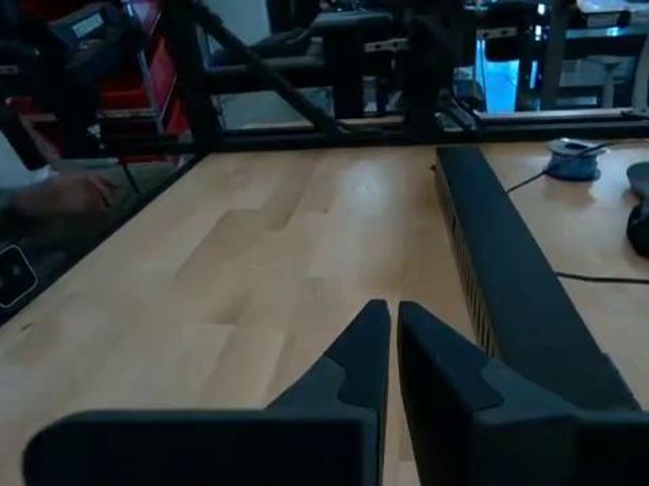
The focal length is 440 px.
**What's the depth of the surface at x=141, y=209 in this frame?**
54 cm.

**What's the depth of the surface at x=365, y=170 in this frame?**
62 cm.

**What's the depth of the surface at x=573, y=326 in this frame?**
22 cm.

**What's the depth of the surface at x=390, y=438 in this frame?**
23 cm.

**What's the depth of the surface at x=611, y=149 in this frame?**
62 cm.

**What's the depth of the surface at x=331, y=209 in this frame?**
51 cm.

